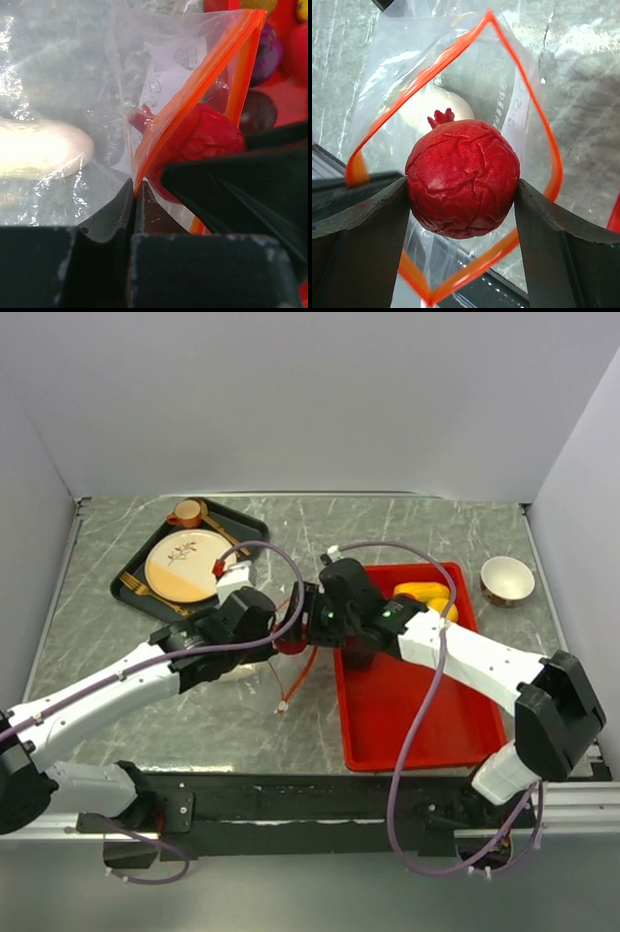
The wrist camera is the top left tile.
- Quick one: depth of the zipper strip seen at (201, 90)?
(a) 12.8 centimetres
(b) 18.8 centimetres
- a
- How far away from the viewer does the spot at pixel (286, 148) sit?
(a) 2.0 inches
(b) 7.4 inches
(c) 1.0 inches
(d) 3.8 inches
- d
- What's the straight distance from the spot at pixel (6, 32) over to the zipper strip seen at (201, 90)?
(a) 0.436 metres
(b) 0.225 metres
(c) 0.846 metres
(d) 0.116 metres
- b
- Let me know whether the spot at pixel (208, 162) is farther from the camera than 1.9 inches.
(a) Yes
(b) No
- a
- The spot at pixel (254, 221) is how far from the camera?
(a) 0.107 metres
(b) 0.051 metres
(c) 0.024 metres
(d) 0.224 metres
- a
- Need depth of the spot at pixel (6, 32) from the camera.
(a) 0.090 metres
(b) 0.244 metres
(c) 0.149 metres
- b
